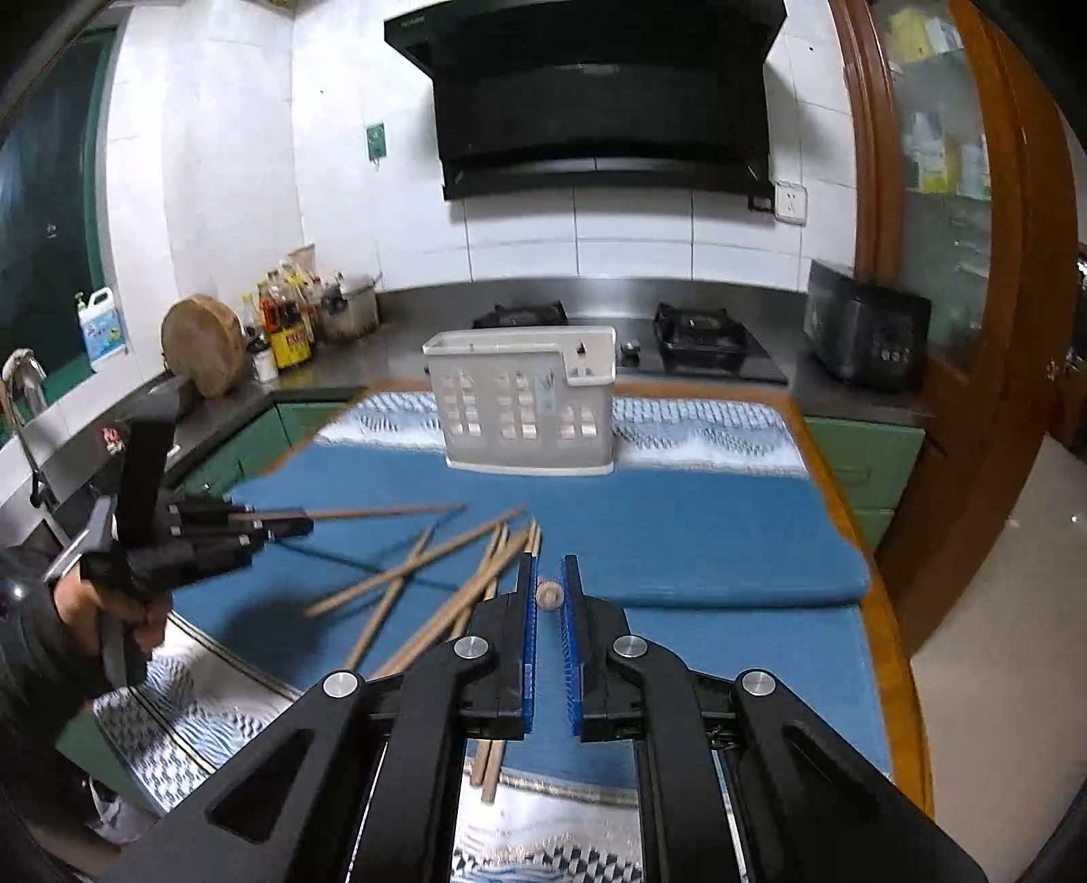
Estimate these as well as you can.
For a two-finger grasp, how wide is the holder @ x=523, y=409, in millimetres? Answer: 185 millimetres
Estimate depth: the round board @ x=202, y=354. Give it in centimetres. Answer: 84.4 centimetres
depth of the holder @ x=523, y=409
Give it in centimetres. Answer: 42.0 centimetres
